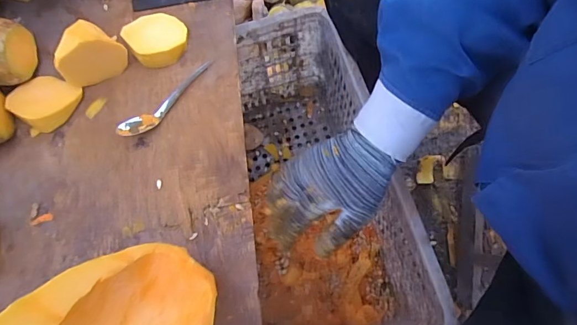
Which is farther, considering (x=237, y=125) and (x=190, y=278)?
(x=237, y=125)

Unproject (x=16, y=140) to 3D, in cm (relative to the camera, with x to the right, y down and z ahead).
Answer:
(-36.1, -2.9, 51.9)

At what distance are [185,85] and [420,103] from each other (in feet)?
0.989

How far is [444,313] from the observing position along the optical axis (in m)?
0.465

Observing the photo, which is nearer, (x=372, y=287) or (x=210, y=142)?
(x=210, y=142)

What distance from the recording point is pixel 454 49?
328 mm

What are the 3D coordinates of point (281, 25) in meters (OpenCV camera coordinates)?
(-0.012, -0.218, 0.620)

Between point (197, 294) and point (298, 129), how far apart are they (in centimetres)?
50.7

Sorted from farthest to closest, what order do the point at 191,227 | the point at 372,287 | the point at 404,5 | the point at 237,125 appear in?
the point at 372,287 > the point at 237,125 > the point at 191,227 > the point at 404,5

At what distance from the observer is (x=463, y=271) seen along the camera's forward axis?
0.719 meters

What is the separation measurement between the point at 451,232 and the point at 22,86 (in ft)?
2.434

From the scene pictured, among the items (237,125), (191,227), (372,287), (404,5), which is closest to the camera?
(404,5)

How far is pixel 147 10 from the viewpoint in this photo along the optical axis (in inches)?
22.47

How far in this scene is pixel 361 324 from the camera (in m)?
0.667

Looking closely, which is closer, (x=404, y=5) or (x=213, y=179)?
(x=404, y=5)

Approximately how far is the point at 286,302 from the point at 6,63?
0.513 metres

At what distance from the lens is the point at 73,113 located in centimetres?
52.1

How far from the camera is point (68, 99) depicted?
1.705ft

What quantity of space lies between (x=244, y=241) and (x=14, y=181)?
31.0cm

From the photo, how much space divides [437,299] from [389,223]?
13.9 centimetres

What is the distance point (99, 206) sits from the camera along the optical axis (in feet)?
1.548

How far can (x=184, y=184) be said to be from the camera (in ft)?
1.543

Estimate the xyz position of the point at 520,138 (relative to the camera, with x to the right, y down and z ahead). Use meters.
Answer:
(0.161, -0.017, 0.271)
